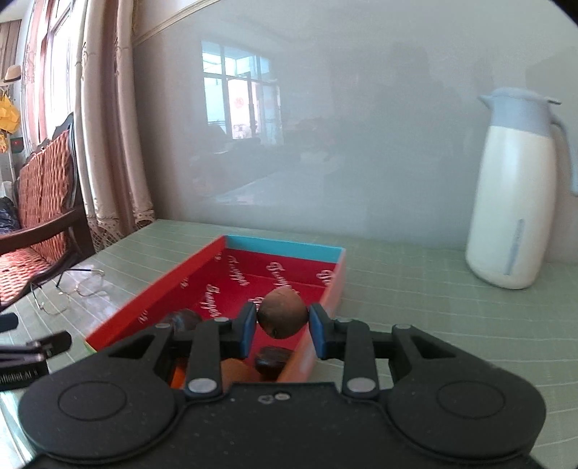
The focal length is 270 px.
Depth reading at the red box at [155, 292], in meters? Number only.

0.259

Can you tell if the brown kiwi at [283, 313] is closer to the camera than the spot at pixel [416, 89]?

Yes

The spot at pixel [110, 119] is how far from the camera, in meters? Number only.

0.555

